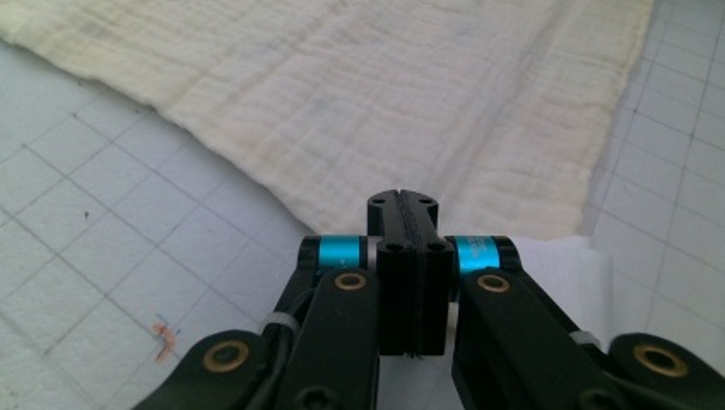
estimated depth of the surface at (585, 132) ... 7.5 inches
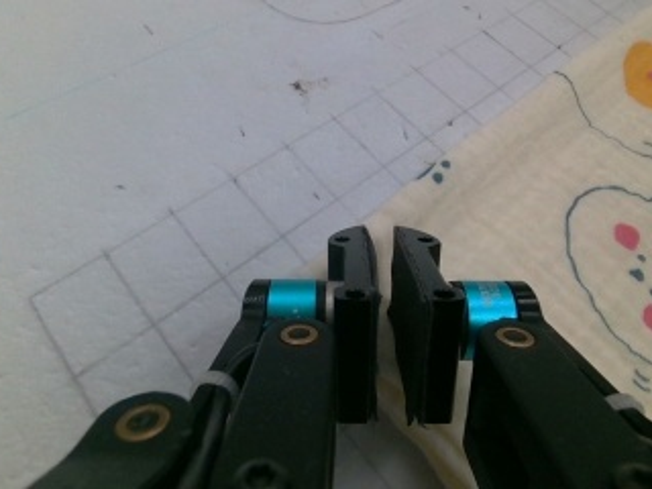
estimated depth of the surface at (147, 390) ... 3.9 inches
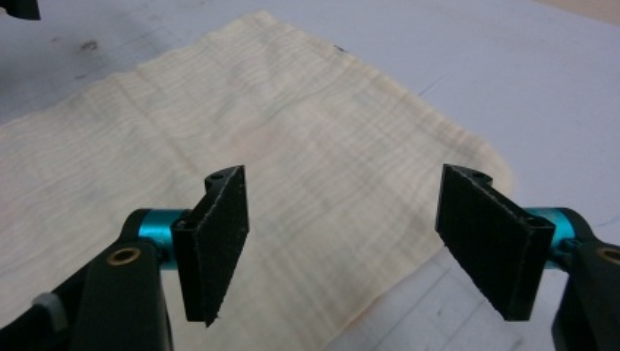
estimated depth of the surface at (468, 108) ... 8.7 inches
